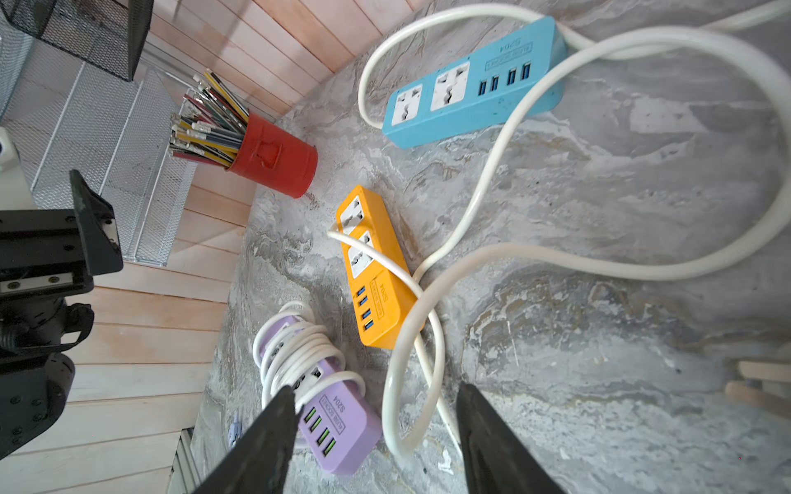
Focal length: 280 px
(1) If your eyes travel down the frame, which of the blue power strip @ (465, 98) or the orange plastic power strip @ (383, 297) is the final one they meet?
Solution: the orange plastic power strip
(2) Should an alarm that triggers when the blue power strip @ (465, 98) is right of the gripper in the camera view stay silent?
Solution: no
